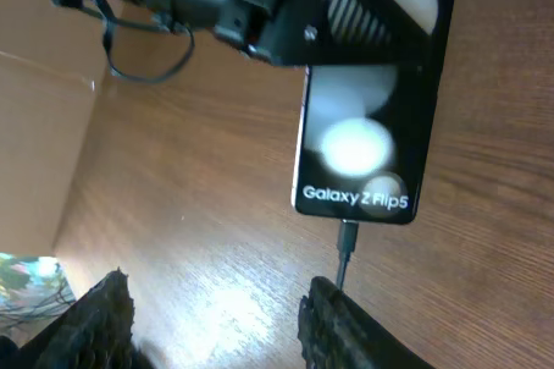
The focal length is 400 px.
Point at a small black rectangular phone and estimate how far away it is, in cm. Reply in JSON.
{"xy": [369, 102], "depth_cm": 22.1}
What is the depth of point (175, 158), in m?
0.547
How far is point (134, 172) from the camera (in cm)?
63.6
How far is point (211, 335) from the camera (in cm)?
40.6
